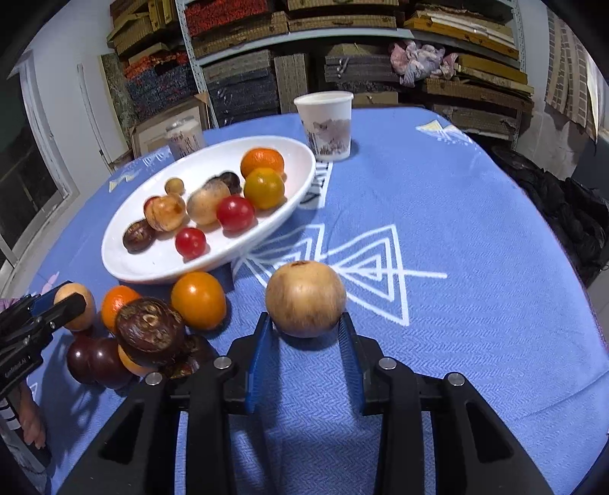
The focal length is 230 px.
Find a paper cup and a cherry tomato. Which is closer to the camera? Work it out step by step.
Paper cup: at (324, 112), depth ≈ 22.7 cm
Cherry tomato: at (235, 212), depth ≈ 18.0 cm
Depths: 18.0 < 22.7
Closer to the camera: cherry tomato
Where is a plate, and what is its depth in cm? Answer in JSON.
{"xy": [159, 263], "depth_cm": 18.7}
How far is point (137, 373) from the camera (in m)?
0.106
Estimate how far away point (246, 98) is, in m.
1.047
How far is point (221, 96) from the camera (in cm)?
103.0
